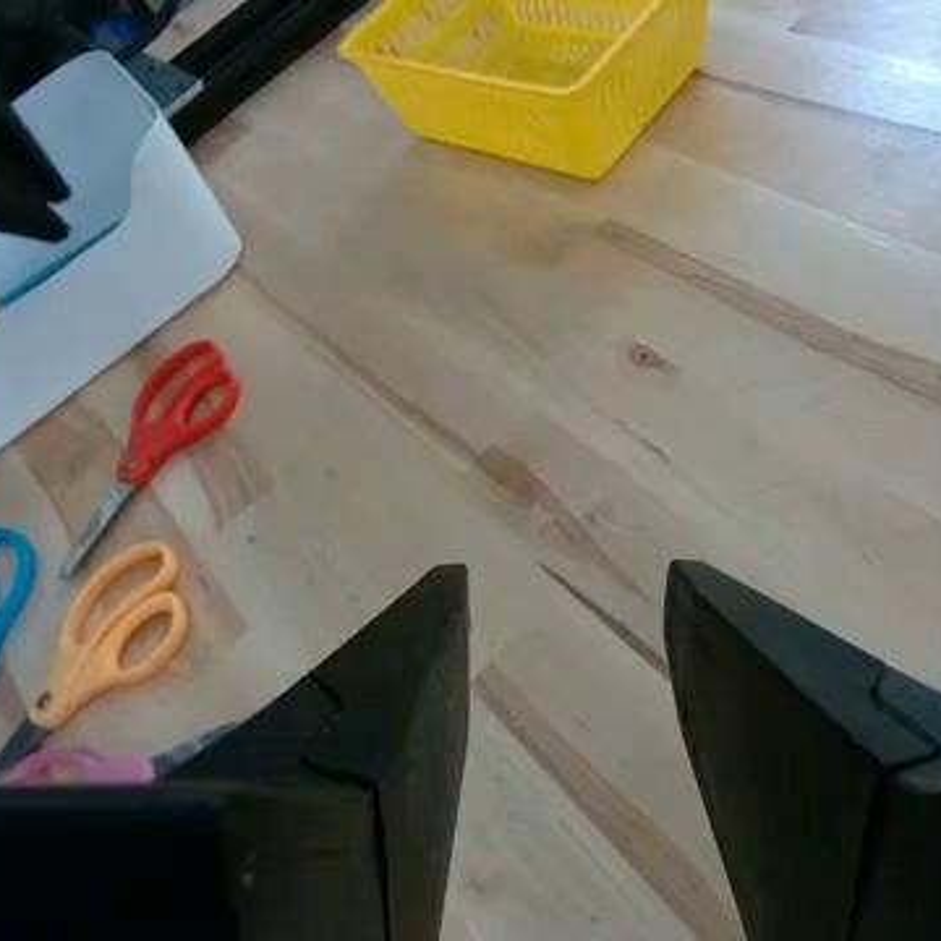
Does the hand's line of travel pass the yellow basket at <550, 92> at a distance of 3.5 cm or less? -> no
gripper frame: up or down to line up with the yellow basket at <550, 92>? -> In the gripper's own frame, pointing straight at the yellow basket at <550, 92> requires the gripper to move up.
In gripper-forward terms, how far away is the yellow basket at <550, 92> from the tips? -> Moving straight along its axis, the tool tip reaches the level of the yellow basket at <550, 92> after 27.3 cm.
